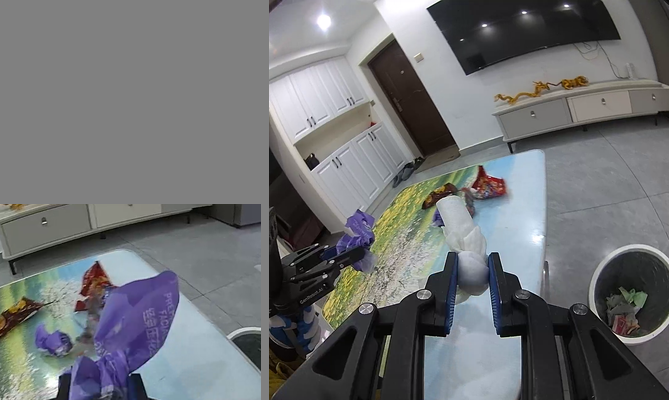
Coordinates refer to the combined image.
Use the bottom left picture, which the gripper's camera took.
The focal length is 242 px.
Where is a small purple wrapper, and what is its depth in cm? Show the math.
Pixel: (55, 343)
Edges: (47, 352), (57, 330)
Size in the image = √((57 − 47)² + (352 − 330)²) = 24 px
Real size ≈ 3.3 cm
Distance = focal length × real size / size in the image = 242 × 3.3 / 24 = 33.3 cm
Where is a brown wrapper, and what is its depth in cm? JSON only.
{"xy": [11, 320], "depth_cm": 38.3}
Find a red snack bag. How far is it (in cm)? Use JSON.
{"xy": [94, 285], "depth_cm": 39.5}
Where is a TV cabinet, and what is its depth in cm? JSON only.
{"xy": [102, 214], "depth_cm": 160.2}
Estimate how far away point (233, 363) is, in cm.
27.7
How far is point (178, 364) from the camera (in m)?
0.292
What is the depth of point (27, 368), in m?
0.324
